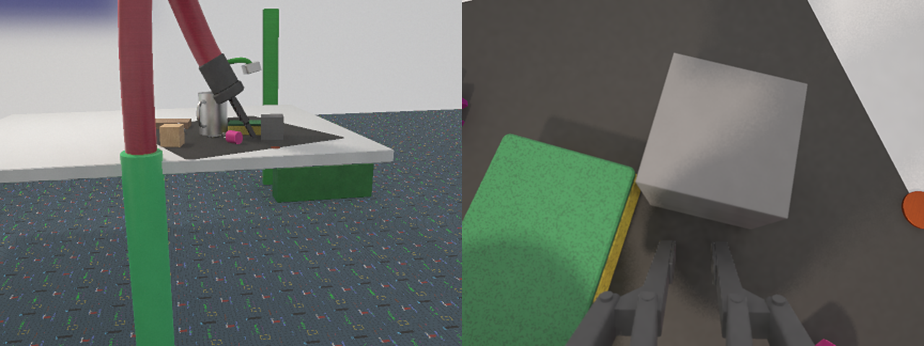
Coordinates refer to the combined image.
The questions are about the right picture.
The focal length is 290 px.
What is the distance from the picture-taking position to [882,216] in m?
0.169

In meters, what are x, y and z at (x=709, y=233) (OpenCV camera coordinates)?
(0.009, 0.034, 0.162)

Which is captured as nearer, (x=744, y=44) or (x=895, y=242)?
(x=895, y=242)

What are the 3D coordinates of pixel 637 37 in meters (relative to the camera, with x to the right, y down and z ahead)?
(-0.037, -0.090, 0.193)

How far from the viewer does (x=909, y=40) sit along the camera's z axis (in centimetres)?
20.3

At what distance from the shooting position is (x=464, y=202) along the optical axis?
0.160 metres

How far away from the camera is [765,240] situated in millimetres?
162

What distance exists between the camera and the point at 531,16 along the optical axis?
193 millimetres

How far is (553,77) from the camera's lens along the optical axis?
0.182m

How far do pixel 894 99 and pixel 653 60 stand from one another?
158 mm

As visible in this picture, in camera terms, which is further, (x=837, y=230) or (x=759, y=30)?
(x=759, y=30)

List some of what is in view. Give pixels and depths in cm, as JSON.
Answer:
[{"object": "cube", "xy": [723, 143], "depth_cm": 11.4}, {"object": "sponge", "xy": [541, 242], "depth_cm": 12.7}, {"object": "coin", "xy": [914, 208], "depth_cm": 16.9}]

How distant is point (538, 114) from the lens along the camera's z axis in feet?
0.576

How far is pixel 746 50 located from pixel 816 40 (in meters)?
0.049

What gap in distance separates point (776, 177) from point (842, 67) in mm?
128

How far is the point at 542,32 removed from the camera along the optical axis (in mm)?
190

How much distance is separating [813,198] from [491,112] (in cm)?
19.7

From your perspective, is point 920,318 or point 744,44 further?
point 744,44
